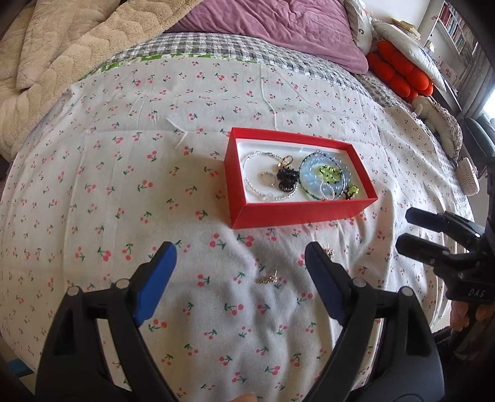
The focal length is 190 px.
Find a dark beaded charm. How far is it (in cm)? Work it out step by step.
Position in the image: (287, 176)
Opposite edges: (288, 168), (288, 192)
Apparent size = 192 - 168 = 24 px
Physical size ≈ 2.5 cm
Distance from the camera = focal length * physical size / apparent size = 190 * 2.5 / 24 = 19.8 cm
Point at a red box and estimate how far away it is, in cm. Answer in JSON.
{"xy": [246, 215], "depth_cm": 16.9}
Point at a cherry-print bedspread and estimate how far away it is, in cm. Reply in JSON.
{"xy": [121, 170], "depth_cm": 19.5}
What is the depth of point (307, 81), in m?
0.350
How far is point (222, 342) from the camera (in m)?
0.135
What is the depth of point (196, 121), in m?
0.250
